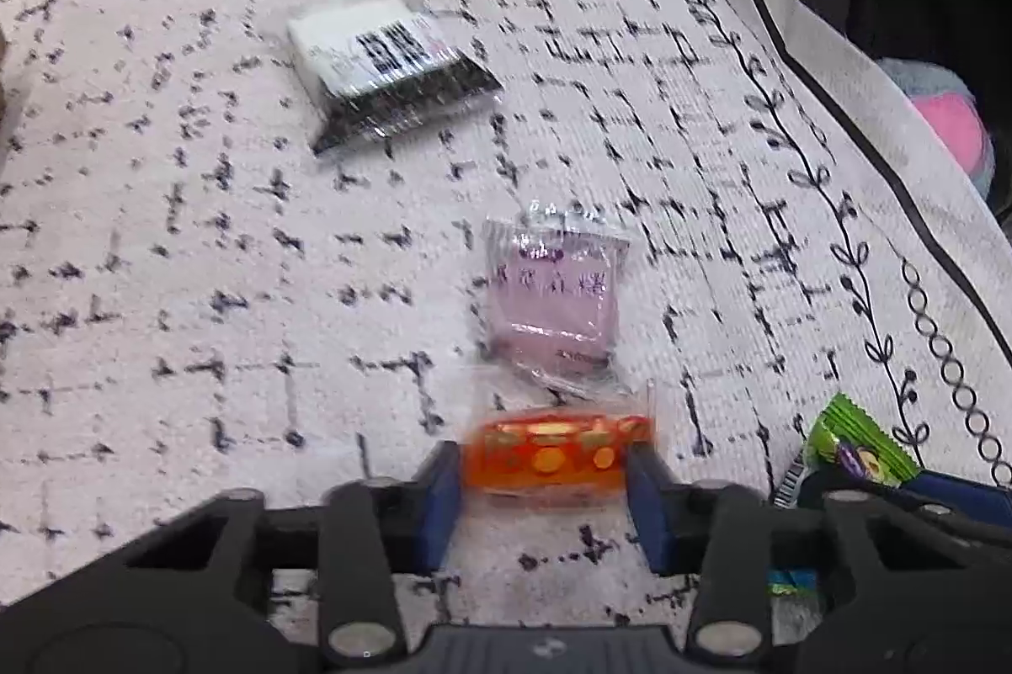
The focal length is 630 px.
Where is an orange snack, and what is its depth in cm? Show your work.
Position in the image: (531, 449)
Edges: (558, 407), (558, 488)
Span in the image = 488 − 407 = 81 px
Actual span ≈ 2.1 cm
Distance from the camera = focal length × actual span ÷ span in the image = 630 × 2.1 ÷ 81 = 16.3 cm
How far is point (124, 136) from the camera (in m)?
0.19
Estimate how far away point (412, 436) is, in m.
0.17
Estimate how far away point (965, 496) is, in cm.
13.3
